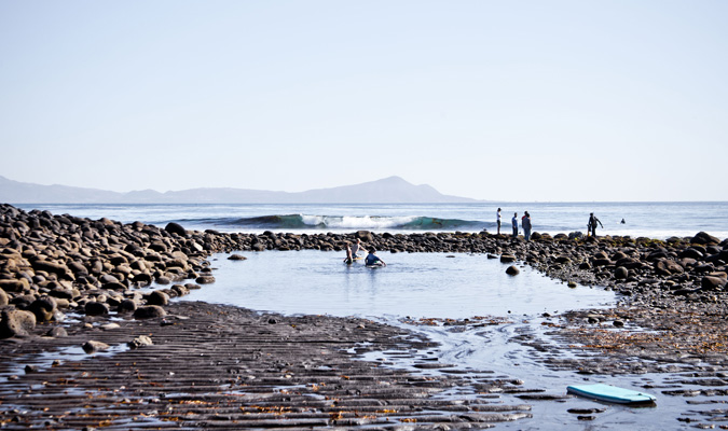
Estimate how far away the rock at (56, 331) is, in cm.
1078.1
